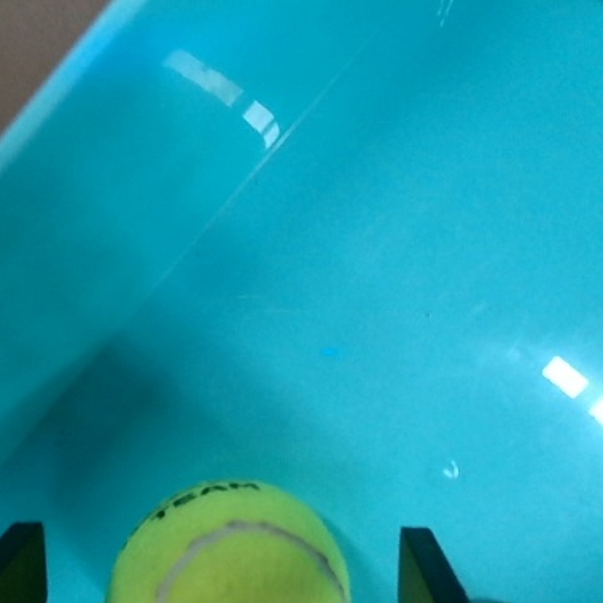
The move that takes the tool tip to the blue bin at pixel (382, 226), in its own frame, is 1.9 inches to the right, 3.3 inches up and 1.9 inches forward.
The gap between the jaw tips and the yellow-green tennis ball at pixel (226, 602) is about 1.1 inches.
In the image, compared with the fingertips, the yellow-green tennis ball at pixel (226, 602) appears lower.
